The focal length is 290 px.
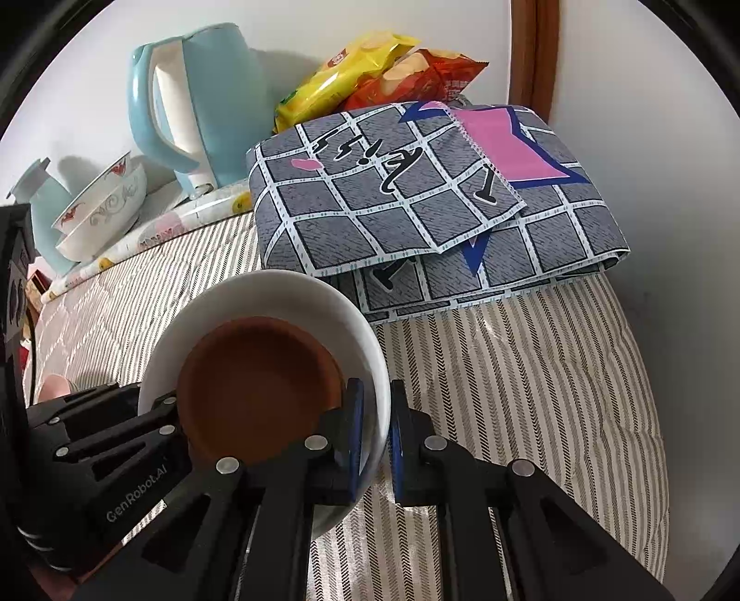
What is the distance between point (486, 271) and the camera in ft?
0.572

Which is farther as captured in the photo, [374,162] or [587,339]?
[374,162]

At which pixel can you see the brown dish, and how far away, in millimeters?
[259,393], 121 millimeters

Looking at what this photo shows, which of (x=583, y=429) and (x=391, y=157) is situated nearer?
(x=583, y=429)

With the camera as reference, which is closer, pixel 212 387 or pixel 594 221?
pixel 212 387

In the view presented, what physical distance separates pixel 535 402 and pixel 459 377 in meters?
0.049

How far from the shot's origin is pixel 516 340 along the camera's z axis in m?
0.160

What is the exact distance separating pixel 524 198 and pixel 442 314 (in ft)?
0.338

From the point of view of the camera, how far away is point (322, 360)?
0.398 ft

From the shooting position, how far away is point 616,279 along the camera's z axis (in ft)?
0.596

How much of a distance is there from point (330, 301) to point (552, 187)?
17.7 cm

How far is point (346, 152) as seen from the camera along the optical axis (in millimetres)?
191

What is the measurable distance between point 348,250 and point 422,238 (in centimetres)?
5.1

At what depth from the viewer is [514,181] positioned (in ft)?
0.557

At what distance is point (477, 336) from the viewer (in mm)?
164

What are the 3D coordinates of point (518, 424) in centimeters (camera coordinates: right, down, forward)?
(7.9, 6.0, 13.5)

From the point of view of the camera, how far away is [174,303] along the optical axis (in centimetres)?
21.0

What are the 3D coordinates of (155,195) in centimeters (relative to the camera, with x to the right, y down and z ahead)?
(-37.0, -20.1, 34.2)
